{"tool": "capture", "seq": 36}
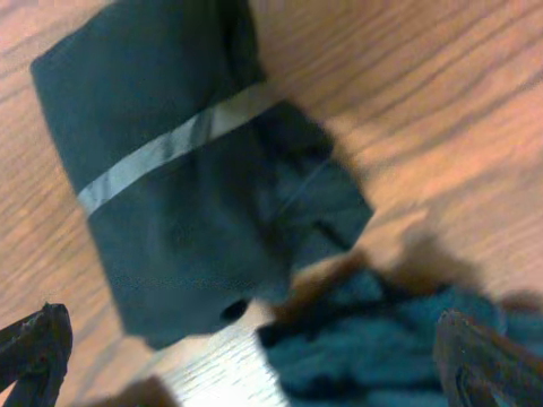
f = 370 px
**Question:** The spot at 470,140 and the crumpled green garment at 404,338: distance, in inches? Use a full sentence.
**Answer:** Between the spot at 470,140 and the crumpled green garment at 404,338, the distance is 4.3 inches.

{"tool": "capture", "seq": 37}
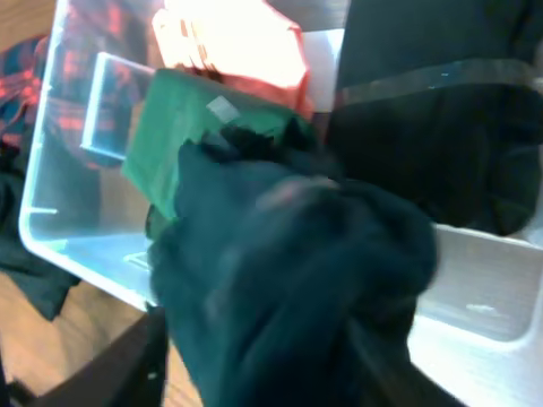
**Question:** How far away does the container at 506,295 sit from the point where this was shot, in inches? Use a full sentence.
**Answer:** From where the picture was taken, the container at 506,295 is about 9.6 inches away.

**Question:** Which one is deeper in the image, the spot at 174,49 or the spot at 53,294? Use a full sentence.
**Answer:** As for the spot at 53,294 and the spot at 174,49, the farther away is the spot at 53,294.

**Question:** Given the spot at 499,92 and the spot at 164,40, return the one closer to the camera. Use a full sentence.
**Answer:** Of the spot at 499,92 and the spot at 164,40, nearest the camera position is the spot at 499,92.

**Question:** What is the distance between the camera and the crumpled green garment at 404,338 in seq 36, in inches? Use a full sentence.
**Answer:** The range from the camera to the crumpled green garment at 404,338 in seq 36 is 7.3 inches.

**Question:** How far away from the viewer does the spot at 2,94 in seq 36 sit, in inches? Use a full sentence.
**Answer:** The distance from the camera to the spot at 2,94 in seq 36 is 8.9 inches.

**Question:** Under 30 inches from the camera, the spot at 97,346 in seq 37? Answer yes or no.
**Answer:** Yes

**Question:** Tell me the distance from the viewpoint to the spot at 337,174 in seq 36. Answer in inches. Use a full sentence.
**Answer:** The depth of the spot at 337,174 in seq 36 is 7.7 inches.

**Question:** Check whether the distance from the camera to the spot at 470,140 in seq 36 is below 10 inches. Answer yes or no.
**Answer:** Yes

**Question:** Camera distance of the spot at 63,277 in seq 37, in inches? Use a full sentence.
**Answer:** The distance from the camera to the spot at 63,277 in seq 37 comes out to 17.5 inches.

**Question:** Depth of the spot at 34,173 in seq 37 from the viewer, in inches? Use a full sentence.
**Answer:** Looking through the camera, the spot at 34,173 in seq 37 is about 11.7 inches away.

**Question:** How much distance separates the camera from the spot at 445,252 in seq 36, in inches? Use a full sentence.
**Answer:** The distance between the lens and the spot at 445,252 in seq 36 is 7.9 inches.

